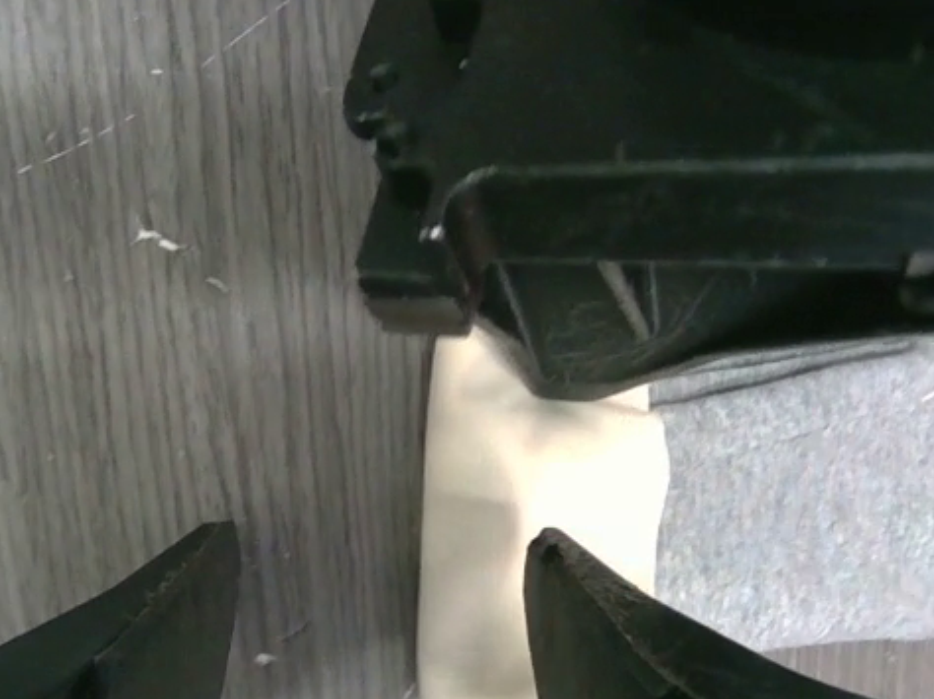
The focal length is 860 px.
Relative to the jaws, the side-to-side position of the grey cloth at (x=897, y=469) is 12.9 centimetres right.
Along the tool axis, the grey cloth at (x=897, y=469) sits beyond the tool tip by 4.8 centimetres.
